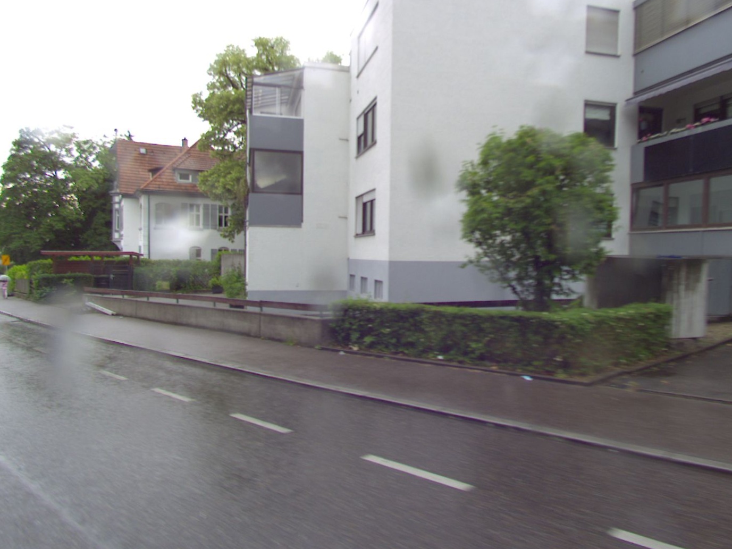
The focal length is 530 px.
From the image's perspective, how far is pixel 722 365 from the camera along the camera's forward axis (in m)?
7.60

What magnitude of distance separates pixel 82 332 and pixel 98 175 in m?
43.7

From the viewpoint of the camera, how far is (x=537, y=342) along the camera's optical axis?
7.42 metres

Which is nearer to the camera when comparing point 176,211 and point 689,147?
point 689,147

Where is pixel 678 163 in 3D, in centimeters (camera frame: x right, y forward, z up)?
(868, 1449, 298)

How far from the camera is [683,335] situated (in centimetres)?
811

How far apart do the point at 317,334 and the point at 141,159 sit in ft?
144

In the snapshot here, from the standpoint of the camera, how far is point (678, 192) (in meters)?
16.8

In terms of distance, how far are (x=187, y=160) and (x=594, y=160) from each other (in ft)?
136

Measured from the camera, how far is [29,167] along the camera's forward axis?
48.0 meters

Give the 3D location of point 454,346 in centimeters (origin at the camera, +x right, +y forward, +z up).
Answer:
(137, 820, -108)

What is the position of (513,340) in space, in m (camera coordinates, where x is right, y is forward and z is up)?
(2.23, 7.97, -0.97)

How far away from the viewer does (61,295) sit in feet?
89.1

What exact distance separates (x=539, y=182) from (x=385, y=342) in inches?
141

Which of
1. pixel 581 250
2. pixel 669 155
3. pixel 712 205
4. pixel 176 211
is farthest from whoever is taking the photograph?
pixel 176 211

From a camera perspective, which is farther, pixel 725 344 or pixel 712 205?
pixel 712 205

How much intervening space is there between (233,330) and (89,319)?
802 centimetres

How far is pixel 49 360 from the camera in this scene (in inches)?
384

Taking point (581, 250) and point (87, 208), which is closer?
point (581, 250)

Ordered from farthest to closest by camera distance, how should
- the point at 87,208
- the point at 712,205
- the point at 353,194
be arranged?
the point at 87,208, the point at 353,194, the point at 712,205

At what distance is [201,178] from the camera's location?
35.9 m

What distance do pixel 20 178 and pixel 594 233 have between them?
55056mm

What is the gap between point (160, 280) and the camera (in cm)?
3078
